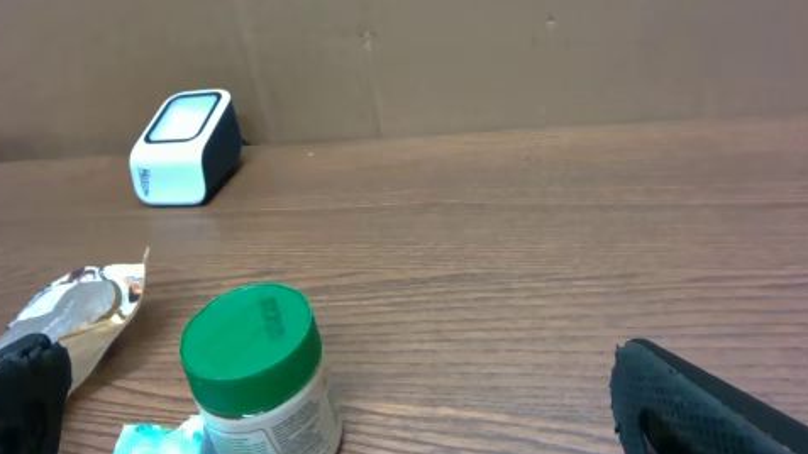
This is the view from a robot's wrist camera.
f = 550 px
Query: Suppose the photo is turned upside down. Does the jar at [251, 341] end up nearer the top than the teal packet at [173, 446]?
Result: no
Query: If fog creeps into the image from the bottom edge, which of the teal packet at [173, 446] or the jar is swallowed first?
Result: the teal packet
Query: To bring the teal packet at [173, 446] and the gripper together by moving only the gripper, which way should it go in the camera view: left or right?
Result: left
Query: If the two vertical halves of the frame changed places, would the jar be found to the right of the centre line?
Result: yes
Query: What sign is the jar's horizontal offset from centre if leftward counts as positive, negative or positive?
Result: positive
